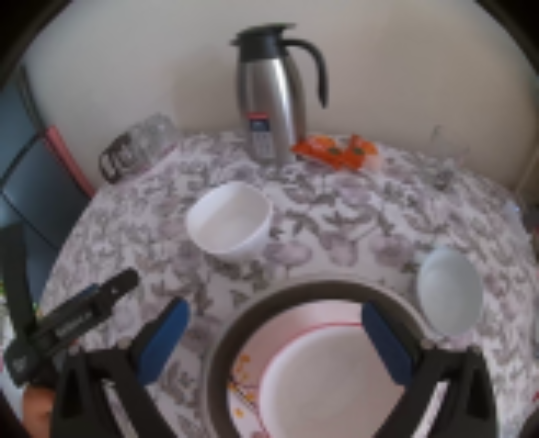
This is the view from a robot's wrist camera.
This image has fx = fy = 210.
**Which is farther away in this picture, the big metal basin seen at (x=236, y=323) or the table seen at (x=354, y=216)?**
The table.

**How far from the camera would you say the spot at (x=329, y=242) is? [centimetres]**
About 28.4 cm.

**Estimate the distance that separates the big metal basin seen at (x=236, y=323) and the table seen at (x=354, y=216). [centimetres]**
About 23.0 cm.

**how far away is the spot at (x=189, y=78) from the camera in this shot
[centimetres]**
About 40.6 cm.

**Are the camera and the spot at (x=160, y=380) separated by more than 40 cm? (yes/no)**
No.

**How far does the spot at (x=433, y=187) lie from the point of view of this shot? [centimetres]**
About 30.9 cm.

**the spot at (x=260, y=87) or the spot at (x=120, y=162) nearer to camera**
The spot at (x=260, y=87).

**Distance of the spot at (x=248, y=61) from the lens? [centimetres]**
About 23.9 cm.

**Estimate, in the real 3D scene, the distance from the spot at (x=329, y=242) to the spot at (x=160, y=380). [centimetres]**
About 31.2 cm.

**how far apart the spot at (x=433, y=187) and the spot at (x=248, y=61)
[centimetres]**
About 40.5 cm.

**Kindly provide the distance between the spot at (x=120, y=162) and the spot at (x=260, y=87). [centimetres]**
About 45.4 cm.

